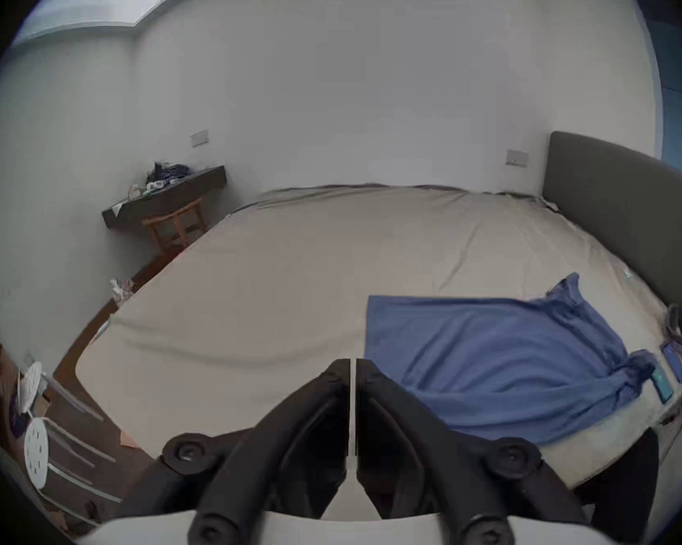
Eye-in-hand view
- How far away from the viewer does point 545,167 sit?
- 1.038m
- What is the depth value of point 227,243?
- 0.877m
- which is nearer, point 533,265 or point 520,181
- point 533,265
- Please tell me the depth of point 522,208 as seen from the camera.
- 1.006m
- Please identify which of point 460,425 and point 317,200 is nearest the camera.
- point 460,425
